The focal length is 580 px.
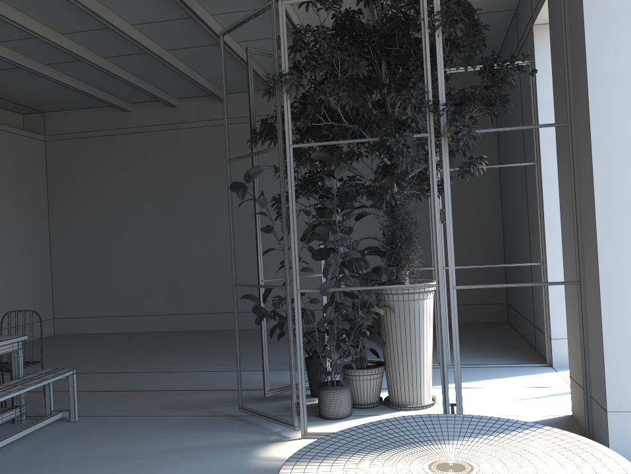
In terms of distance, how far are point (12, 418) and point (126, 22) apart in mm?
4671

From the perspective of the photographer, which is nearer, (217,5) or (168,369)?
(217,5)

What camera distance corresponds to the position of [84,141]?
37.0 ft

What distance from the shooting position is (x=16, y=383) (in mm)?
4830

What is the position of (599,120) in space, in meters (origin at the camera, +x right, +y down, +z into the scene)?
(1.83, -0.75, 3.74)

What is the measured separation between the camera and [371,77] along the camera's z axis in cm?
500

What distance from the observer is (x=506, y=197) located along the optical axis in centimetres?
924

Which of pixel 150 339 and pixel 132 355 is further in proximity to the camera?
pixel 150 339

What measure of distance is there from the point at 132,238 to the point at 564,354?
25.9ft

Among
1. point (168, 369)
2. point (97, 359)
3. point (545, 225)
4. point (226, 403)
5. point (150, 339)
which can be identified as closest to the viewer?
point (226, 403)

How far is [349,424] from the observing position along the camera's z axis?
4768 millimetres

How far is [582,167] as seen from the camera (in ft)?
13.1

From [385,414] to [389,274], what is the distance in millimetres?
1199

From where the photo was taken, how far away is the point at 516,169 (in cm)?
805

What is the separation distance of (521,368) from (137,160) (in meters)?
7.87

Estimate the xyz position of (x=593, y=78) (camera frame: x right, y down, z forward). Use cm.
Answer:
(179, -102, 375)

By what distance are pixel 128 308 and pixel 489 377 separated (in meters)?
7.35

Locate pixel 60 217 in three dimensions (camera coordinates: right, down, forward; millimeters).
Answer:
(-4928, -370, 11371)

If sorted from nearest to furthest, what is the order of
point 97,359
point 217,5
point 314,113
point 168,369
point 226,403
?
point 314,113 < point 226,403 < point 217,5 < point 168,369 < point 97,359

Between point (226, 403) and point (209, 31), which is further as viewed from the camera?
point (209, 31)

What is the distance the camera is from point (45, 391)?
534 centimetres

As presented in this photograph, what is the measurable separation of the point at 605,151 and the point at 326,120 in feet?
7.96

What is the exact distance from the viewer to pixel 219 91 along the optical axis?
1037cm
